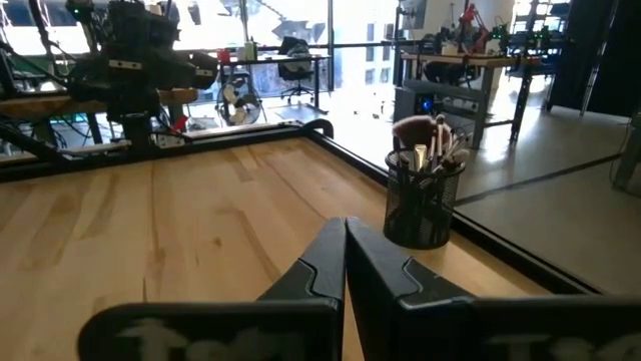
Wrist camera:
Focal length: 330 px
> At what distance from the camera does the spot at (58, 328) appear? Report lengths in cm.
28.7 centimetres or so.
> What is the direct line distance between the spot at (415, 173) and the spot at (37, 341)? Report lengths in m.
Best guess: 0.379 metres.
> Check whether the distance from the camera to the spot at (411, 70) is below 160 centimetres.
no
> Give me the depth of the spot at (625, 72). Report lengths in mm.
It's roughly 3766 millimetres from the lens.
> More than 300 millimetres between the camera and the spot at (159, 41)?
yes
